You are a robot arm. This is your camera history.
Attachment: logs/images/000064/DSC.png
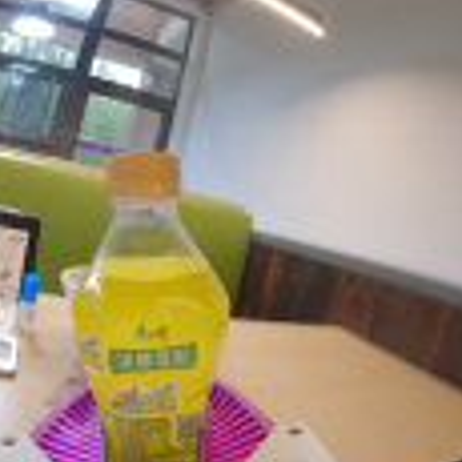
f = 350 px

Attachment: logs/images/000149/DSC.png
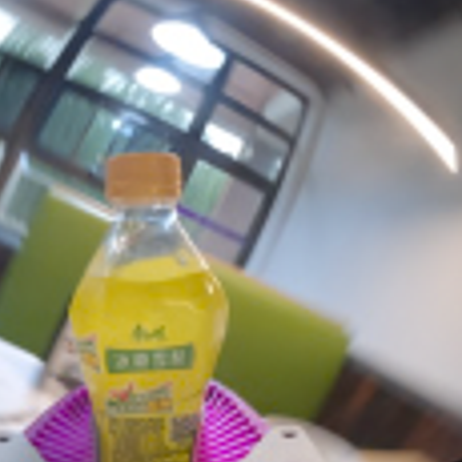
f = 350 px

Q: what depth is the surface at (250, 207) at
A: 281.8 centimetres
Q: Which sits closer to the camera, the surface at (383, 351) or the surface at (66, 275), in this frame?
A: the surface at (66, 275)
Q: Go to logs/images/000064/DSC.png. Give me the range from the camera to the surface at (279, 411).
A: 41.9 centimetres
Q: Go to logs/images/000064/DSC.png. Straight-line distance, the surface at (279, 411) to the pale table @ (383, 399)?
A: 23.9 centimetres
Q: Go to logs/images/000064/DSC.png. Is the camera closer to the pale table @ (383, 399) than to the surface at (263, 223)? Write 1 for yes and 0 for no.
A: 1
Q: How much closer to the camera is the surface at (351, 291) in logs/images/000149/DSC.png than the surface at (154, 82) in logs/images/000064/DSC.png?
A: 127.5 centimetres
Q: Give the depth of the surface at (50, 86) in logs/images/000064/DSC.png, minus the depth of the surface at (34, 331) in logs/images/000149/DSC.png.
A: 149.7 centimetres
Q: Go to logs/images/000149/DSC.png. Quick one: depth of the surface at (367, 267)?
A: 166.9 centimetres
